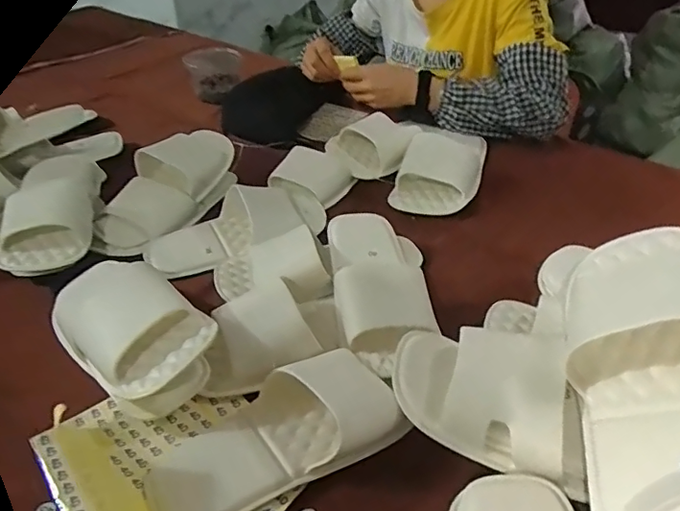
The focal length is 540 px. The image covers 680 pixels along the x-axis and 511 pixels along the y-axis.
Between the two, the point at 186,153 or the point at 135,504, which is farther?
the point at 186,153

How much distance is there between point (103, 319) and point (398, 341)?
273 mm

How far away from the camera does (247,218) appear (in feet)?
2.296

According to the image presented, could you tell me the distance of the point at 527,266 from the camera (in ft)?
2.157

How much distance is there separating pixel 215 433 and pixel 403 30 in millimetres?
888

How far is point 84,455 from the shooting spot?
17.18 inches

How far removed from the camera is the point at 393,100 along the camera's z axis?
0.906 metres

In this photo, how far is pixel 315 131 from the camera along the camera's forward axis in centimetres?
96.2

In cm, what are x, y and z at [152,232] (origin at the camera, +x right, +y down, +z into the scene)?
(-23.4, -2.8, 67.3)

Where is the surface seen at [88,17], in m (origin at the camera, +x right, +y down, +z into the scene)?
(-0.616, -0.582, 1.325)

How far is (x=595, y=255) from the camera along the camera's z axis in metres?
0.486

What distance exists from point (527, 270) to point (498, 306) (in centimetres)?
12.1

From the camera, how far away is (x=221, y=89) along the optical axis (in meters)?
1.115

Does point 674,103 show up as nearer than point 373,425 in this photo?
No

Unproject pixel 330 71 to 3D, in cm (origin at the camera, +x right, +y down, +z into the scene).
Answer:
(-1.8, -33.6, 99.0)

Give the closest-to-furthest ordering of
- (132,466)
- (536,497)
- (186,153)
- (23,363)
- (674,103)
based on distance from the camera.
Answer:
1. (536,497)
2. (132,466)
3. (23,363)
4. (186,153)
5. (674,103)

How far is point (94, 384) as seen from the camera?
494mm

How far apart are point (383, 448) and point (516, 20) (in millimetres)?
738

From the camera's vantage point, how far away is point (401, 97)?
2.932 ft

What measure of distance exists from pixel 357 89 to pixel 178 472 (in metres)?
0.690

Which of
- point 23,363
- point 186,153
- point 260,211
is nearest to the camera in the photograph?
point 23,363

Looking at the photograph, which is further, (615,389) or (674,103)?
(674,103)

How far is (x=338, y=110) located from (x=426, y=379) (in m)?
0.679
